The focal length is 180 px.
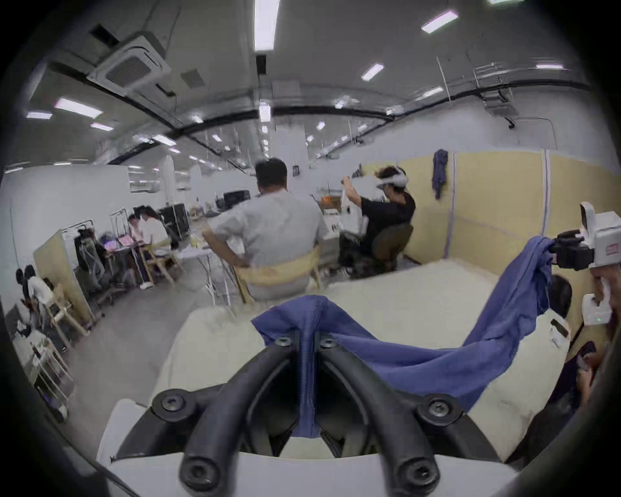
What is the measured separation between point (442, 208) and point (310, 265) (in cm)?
162.8

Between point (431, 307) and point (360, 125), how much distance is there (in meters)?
8.848

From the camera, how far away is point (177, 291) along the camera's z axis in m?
2.147

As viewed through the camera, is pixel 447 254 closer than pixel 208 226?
No

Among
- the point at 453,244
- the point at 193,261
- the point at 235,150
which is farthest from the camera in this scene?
the point at 235,150

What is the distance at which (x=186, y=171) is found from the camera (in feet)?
20.217

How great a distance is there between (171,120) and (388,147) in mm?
9262

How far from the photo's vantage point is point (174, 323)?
150.2 centimetres

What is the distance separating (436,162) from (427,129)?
20.972 ft

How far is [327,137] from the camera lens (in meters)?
6.714

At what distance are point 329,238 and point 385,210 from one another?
0.785 m

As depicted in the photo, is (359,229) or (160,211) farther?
(160,211)

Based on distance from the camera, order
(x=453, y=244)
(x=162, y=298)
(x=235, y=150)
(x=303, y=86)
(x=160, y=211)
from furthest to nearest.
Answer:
1. (x=235, y=150)
2. (x=303, y=86)
3. (x=160, y=211)
4. (x=162, y=298)
5. (x=453, y=244)

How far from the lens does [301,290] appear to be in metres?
1.081

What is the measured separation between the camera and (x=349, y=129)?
23.258ft

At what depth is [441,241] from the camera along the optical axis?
5.602 ft

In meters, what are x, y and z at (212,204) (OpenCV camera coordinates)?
(-4.194, -1.941, 7.010)

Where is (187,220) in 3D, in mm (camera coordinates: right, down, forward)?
(-4611, -1083, 5864)

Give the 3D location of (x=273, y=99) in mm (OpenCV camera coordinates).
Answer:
(-1310, -5202, 4939)

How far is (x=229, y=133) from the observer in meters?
6.124

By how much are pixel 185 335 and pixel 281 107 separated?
6439 millimetres

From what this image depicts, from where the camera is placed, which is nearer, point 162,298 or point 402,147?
point 162,298

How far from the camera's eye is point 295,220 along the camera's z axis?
36.99 inches
